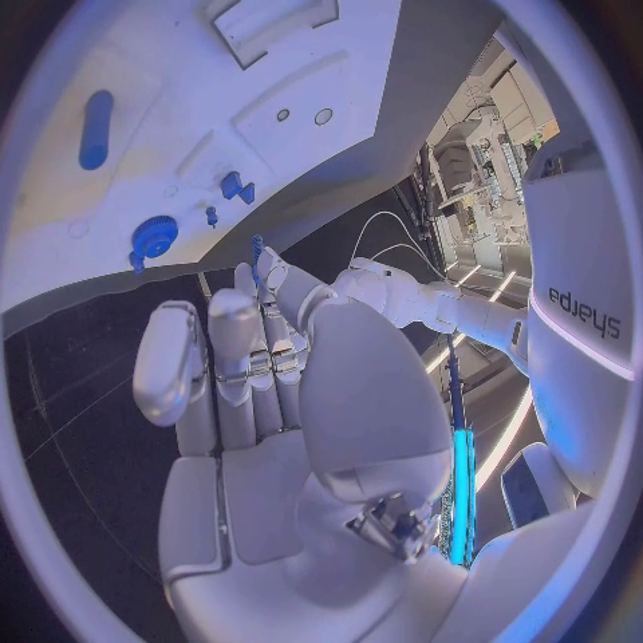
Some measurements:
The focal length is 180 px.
The photo places the point at (193, 210) at a depth of 192 millimetres.
The depth at the point at (312, 181) is 305 millimetres.
The z-distance from the camera to the point at (421, 331) is 1087 millimetres.
